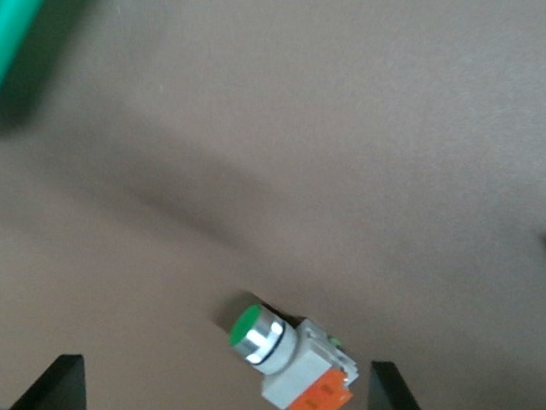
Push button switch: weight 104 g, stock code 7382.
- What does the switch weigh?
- The switch weighs 104 g.
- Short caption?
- Push button between gripper fingers
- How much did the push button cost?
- I can't tell its price from the photo.
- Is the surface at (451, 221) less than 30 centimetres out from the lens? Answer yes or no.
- yes
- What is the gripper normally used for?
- It is used for grasping and holding objects.
